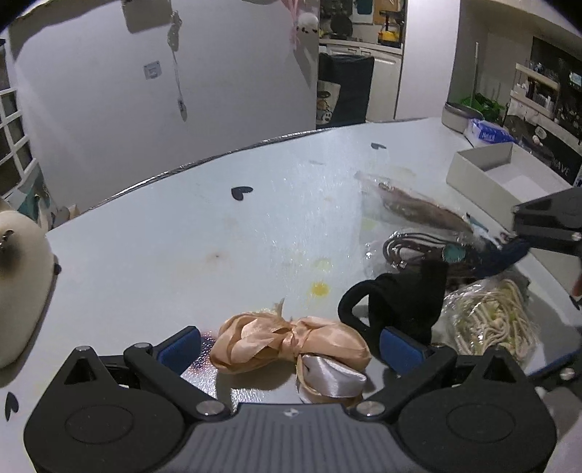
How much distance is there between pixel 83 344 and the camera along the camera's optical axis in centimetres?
17.7

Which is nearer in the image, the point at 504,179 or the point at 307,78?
the point at 504,179

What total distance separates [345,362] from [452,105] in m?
0.744

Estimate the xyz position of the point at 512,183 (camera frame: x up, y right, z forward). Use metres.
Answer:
(0.158, 0.423, 0.370)

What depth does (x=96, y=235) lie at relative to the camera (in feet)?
0.879

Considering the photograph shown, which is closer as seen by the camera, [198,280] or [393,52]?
[198,280]

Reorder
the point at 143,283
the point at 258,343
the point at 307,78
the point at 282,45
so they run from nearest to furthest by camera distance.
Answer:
the point at 258,343
the point at 143,283
the point at 282,45
the point at 307,78

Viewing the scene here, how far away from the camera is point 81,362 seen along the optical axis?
70mm

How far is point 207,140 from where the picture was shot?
0.916 meters

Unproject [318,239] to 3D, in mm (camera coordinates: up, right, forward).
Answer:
(26, 27, 260)

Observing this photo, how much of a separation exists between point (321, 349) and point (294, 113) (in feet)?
3.723

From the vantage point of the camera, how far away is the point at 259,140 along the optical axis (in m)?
1.037

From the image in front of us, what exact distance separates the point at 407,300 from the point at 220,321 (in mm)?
135

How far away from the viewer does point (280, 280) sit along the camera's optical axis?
0.743 feet

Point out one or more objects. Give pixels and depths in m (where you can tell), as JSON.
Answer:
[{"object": "white table", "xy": [218, 233], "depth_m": 0.266}, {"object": "peach satin bow", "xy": [291, 344], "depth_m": 0.155}, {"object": "white box", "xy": [484, 171]}]

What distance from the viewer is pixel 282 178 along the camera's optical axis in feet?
1.101

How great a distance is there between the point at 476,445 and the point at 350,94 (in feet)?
4.795

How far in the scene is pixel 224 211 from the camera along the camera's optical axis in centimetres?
29.1
